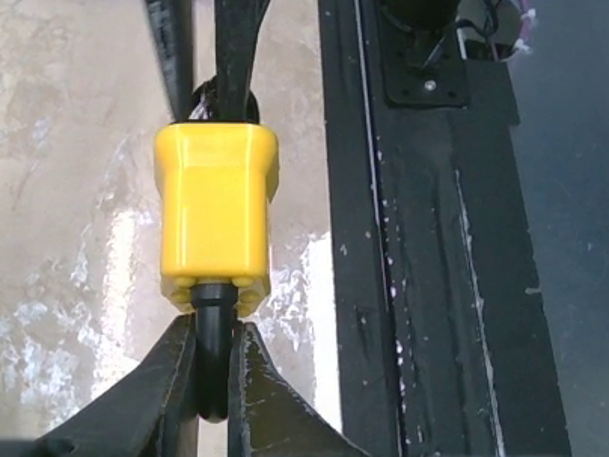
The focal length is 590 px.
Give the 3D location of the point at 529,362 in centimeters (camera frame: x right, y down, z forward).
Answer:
(15.5, 9.3, 41.9)

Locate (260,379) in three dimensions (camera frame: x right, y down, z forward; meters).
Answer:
(-0.008, 0.026, 0.103)

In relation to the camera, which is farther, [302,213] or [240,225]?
[302,213]

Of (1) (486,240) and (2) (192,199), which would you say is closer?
(2) (192,199)

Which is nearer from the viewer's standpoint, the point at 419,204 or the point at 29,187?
the point at 29,187

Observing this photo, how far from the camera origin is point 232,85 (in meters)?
0.133

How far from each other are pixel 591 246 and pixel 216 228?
418mm

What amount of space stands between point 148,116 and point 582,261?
35.1cm

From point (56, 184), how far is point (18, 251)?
0.057 metres

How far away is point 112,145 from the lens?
0.445m

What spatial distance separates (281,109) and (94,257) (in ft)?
0.629

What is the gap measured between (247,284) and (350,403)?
0.974 feet

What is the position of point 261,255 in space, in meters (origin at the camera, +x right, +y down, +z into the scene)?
(-0.009, 0.006, 0.122)

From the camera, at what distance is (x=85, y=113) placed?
1.485 feet

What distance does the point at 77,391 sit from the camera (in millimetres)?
368

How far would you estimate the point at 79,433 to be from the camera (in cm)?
7.6

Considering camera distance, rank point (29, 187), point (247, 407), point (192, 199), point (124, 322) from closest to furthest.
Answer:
point (247, 407) < point (192, 199) < point (124, 322) < point (29, 187)

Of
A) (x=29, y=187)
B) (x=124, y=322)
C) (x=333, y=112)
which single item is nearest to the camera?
(x=124, y=322)

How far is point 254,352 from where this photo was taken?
117 mm

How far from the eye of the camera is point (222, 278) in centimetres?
12.0

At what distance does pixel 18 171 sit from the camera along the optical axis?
16.68 inches

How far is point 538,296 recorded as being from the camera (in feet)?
1.449

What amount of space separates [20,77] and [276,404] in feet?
1.495
